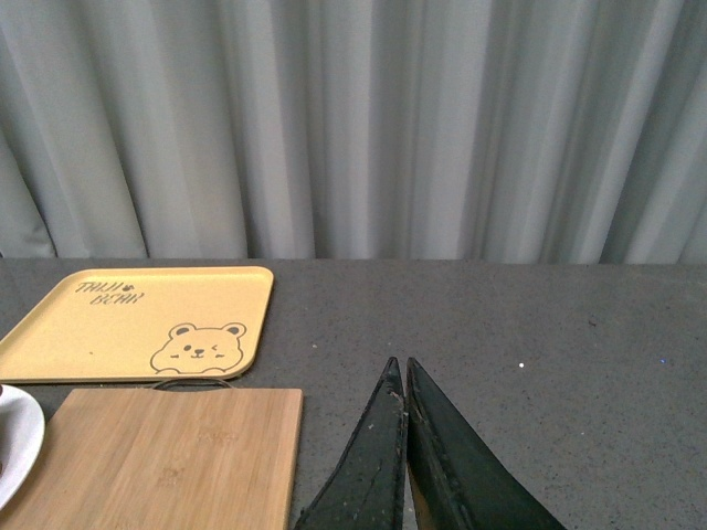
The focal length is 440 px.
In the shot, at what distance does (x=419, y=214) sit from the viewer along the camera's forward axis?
2.320 feet

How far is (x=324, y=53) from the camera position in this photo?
1.950 feet

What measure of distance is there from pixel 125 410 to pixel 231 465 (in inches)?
5.43

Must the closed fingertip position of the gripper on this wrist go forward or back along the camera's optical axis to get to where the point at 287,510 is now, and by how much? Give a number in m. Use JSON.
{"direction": "forward", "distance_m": 0.233}

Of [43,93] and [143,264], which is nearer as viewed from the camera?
[43,93]

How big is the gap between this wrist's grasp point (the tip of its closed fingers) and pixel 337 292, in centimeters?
53.6

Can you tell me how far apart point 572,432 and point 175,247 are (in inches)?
24.07

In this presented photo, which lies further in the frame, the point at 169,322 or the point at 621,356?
the point at 169,322

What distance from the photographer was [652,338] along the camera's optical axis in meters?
0.540

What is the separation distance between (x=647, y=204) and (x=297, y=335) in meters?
0.559

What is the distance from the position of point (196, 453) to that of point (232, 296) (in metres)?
0.269

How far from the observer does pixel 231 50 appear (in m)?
0.582

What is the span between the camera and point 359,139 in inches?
24.72

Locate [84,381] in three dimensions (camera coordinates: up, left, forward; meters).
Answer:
(-0.121, 0.293, 0.473)

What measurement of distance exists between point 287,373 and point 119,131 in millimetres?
433

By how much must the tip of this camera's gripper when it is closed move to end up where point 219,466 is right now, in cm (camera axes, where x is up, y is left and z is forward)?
(-14.2, 12.1, 26.5)

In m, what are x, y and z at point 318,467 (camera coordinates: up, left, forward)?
(-0.172, 0.031, 0.383)

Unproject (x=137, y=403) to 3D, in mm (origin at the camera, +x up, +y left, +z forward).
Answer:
(-132, 214, 432)

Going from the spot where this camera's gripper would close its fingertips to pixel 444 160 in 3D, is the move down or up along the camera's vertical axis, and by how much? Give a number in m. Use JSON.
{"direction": "up", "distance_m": 0.183}

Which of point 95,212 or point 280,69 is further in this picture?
point 95,212

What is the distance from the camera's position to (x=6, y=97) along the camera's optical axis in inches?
23.55

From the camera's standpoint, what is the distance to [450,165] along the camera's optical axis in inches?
25.30

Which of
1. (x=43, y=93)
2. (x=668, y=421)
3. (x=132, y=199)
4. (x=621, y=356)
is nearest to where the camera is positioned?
(x=668, y=421)

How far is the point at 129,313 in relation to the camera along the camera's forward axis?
0.585 m

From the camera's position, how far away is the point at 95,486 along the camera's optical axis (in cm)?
35.9

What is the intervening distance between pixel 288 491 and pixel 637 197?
2.147 feet

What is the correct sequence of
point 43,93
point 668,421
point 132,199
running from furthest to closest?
point 132,199 → point 43,93 → point 668,421
